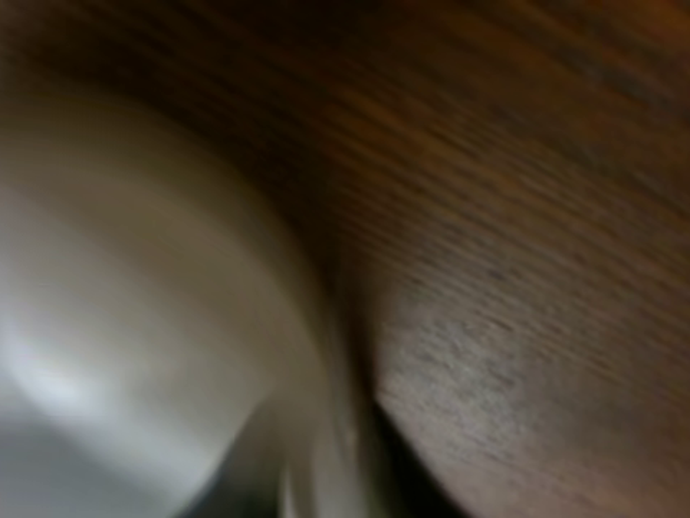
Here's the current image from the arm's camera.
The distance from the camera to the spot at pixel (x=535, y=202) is 3 inches.
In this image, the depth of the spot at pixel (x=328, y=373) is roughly 3 inches.
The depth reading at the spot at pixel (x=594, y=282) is 3 inches.
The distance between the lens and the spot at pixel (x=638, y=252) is 3 inches.
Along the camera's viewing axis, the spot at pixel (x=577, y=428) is 4 inches out.
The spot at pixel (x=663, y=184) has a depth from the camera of 3 inches.
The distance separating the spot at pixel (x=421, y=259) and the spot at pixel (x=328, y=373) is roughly 1 inch.
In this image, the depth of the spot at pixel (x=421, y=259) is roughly 3 inches.
